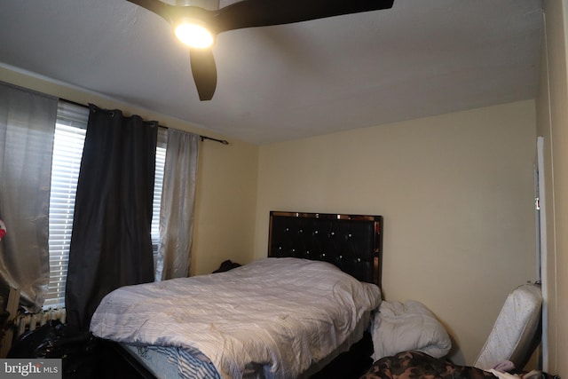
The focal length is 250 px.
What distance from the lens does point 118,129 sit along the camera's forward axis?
225cm

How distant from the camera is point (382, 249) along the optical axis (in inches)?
100.0

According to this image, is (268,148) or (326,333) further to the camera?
(268,148)

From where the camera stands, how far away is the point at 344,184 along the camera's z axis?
9.43 feet

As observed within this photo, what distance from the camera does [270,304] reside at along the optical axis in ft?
5.88

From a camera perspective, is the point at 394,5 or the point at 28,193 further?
the point at 28,193

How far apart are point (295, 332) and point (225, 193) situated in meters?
2.15

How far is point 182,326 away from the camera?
1.36m

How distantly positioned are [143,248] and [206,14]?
205 cm

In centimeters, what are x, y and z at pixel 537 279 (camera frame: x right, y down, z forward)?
(179, 63, 179)

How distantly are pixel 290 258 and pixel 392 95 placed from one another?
187cm

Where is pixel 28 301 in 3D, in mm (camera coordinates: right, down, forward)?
(-1878, 823, 1861)

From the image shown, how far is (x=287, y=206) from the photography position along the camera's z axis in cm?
332

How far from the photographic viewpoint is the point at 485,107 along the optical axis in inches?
84.3

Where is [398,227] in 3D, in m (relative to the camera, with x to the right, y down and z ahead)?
(1.12, 0.37, 2.47)

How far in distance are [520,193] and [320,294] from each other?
173cm

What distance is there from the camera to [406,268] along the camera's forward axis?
240 cm

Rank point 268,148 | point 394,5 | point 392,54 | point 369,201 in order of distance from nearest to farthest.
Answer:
point 394,5, point 392,54, point 369,201, point 268,148

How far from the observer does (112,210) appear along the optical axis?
86.2 inches

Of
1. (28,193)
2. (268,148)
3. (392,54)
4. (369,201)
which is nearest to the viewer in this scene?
(392,54)

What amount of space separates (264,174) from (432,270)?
2342 mm

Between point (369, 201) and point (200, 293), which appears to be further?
point (369, 201)

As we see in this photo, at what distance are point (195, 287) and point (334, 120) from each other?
204cm
